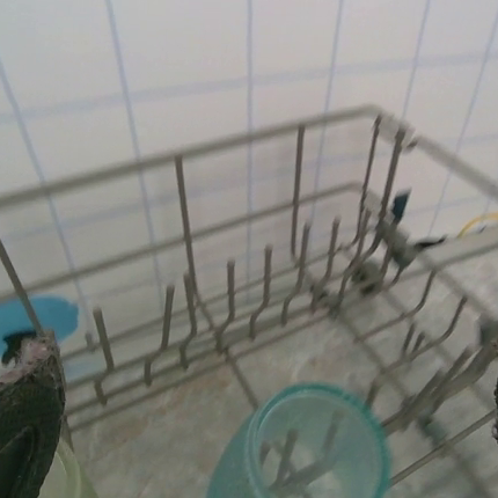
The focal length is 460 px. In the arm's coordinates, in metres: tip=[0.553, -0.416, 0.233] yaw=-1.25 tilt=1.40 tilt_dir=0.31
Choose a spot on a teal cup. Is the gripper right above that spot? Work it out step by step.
Teal cup: pixel (306, 440)
Going straight down, the gripper lands: below the picture
Offset right in the picture: about 0.013 m
Offset up in the picture: about 0.028 m
Picture right, in the arm's axes = (cos(yaw), sin(yaw)) = (cos(-1.25), sin(-1.25)) = (0.315, -0.949)
Picture up, in the arm's axes = (-sin(yaw), cos(yaw)) = (0.949, 0.315)
Move = offset right * picture right + offset up * picture up = 0.013 * (0.315, -0.949) + 0.028 * (0.949, 0.315) = (0.031, -0.004) m
Target = tip + move = (0.553, -0.416) + (0.031, -0.004) = (0.584, -0.420) m
Distance to move = sqrt(0.031^2 + (-0.004)^2) = 0.031 m
Lined up (within 0.02 m)? 0.031 >= 0.02, so no
